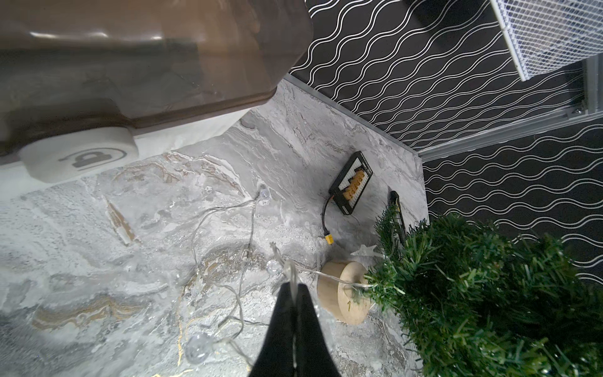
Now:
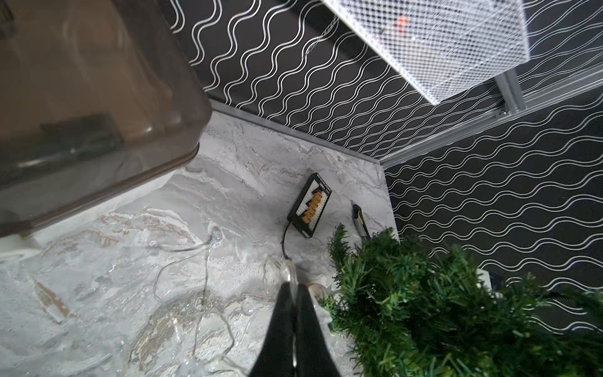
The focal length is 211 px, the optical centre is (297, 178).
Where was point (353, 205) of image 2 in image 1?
[391, 192]
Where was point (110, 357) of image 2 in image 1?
[167, 287]
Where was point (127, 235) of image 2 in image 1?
[186, 176]
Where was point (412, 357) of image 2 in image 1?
[492, 337]
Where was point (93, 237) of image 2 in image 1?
[158, 172]
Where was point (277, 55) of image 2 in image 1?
[344, 15]
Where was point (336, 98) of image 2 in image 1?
[393, 73]
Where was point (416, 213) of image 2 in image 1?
[453, 211]
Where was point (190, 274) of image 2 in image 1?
[239, 225]
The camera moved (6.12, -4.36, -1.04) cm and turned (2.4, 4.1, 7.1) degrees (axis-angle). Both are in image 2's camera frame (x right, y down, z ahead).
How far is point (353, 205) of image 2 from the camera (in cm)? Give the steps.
In image 1: (391, 192)
Lens distortion: small
Corrected for the turn = (391, 192) rotated by (-2.4, -4.1, -7.1) degrees = (375, 190)
Disparity in x = 375 - 353 = 22 px
Pixels from centre = 375 - 297 = 78 px
Depth = (focal length × move right - pixels from centre × move ahead) / disparity = (211 × 6.12 - 78 × (-1.04)) / 22 = (1291.32 - (-81.12)) / 22 = 1372.44 / 22 = 62.4 cm
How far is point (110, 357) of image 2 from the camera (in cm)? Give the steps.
In image 1: (167, 287)
Lens distortion: small, but non-square pixels can throw off triangulation
Depth ≈ 24.3 cm
